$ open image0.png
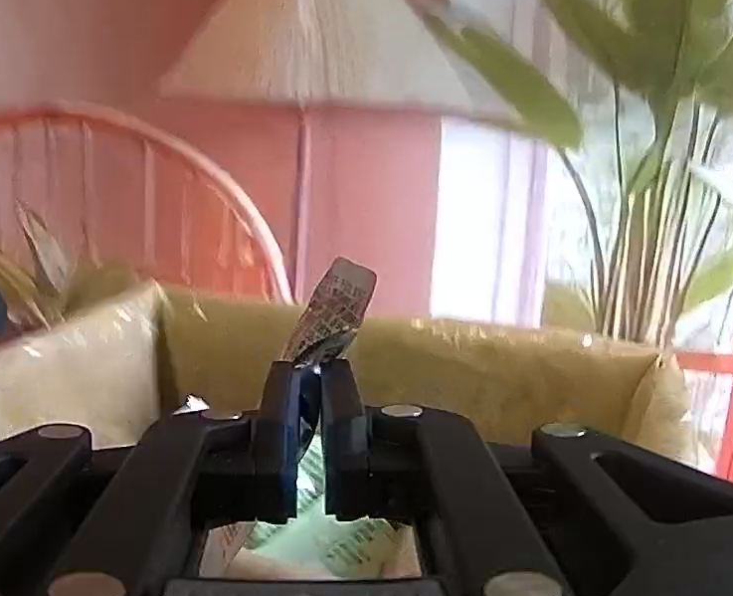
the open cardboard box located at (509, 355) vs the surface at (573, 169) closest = The open cardboard box located at (509, 355)
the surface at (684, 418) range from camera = 27.7 centimeters
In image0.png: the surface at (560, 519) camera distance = 8.1 centimeters
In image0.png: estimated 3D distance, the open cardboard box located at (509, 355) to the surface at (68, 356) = 21.8 centimeters
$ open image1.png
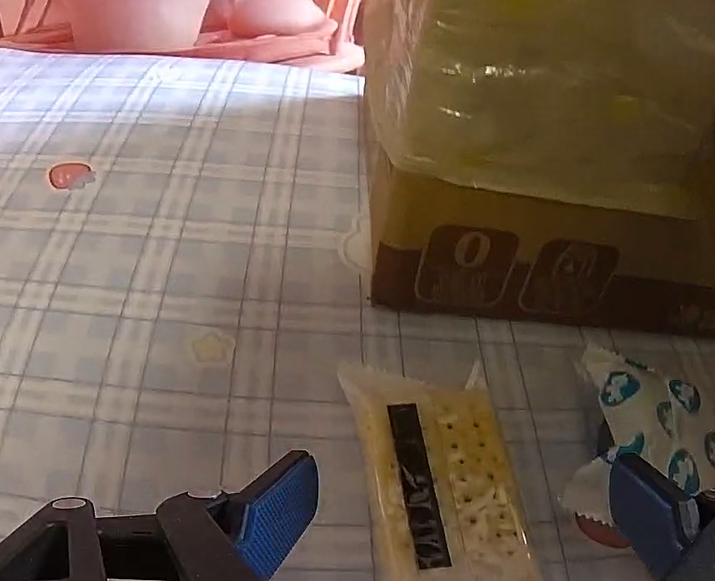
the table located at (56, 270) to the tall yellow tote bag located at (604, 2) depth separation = 9.8 centimeters
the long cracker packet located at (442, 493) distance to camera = 18.7 centimeters
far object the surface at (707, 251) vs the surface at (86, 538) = The surface at (707, 251)
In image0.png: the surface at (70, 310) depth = 61.7 centimeters
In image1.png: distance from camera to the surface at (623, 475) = 11.8 centimeters
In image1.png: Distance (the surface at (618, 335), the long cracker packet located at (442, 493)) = 13.4 centimeters
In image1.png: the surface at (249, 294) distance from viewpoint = 26.5 centimeters
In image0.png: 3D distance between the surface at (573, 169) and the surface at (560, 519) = 52.0 centimeters
